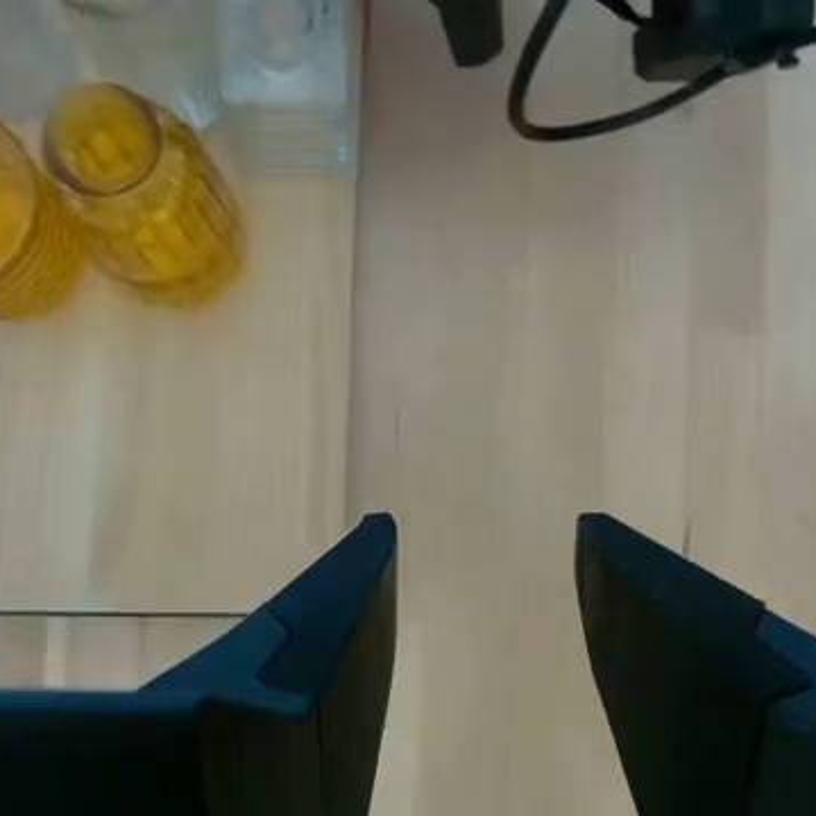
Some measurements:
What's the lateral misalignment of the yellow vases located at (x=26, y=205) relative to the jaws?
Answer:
Just about 14.6 centimeters to the left.
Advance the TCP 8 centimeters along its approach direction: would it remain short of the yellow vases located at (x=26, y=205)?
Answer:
Yes.
